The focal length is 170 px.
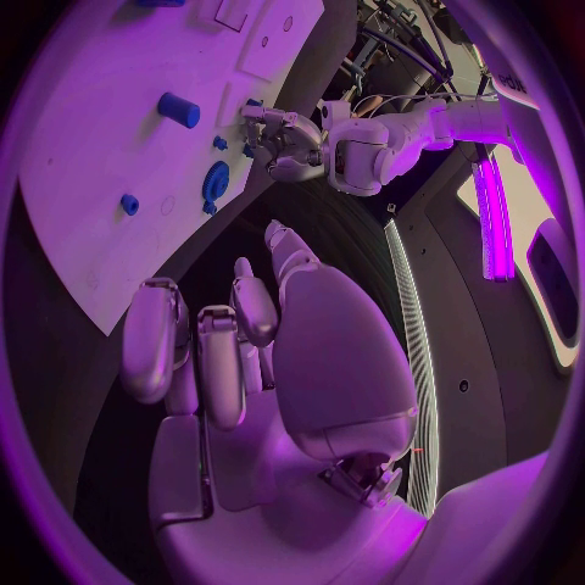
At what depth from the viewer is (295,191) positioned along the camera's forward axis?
4.225ft

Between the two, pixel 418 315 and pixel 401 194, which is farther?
pixel 401 194

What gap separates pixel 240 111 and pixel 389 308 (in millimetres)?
1611

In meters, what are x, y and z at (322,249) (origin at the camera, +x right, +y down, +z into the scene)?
(0.242, -0.241, 1.124)

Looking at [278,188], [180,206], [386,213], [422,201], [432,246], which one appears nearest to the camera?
[180,206]

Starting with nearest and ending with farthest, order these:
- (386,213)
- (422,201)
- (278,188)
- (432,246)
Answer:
(278,188) → (432,246) → (422,201) → (386,213)

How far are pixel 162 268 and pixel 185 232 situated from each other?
65 millimetres

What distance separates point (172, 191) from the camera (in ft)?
0.54

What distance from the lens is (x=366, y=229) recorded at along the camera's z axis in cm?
193.1

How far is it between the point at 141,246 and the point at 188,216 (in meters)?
0.09

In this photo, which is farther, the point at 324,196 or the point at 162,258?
the point at 324,196

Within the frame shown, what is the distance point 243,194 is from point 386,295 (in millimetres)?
1524

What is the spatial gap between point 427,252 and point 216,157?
7.460 feet

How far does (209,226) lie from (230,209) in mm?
96

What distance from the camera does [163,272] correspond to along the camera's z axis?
245mm

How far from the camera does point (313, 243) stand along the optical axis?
43.22 inches

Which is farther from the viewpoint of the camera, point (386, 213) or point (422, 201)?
point (386, 213)

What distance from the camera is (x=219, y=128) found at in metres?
0.17

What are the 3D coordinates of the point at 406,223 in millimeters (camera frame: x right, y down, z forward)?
(1918, -889, 2171)

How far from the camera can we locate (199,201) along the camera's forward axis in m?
0.24

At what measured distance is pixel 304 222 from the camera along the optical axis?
3.741ft

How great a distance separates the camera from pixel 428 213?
1.78 m

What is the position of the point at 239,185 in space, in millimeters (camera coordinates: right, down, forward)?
(-118, -209, 362)
